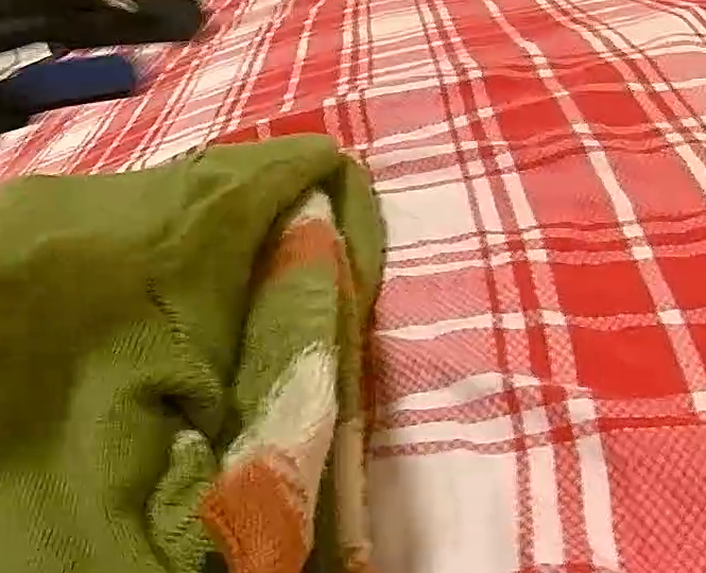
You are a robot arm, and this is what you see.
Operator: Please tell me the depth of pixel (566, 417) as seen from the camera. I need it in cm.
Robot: approx. 16 cm
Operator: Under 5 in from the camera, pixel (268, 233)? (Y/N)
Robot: N
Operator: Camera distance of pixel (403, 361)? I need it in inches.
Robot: approx. 8 in
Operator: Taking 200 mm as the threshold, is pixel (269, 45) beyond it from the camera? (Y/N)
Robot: Y
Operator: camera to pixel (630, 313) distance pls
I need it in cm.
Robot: approx. 20 cm
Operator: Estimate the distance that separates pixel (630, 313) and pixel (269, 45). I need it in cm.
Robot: approx. 49 cm
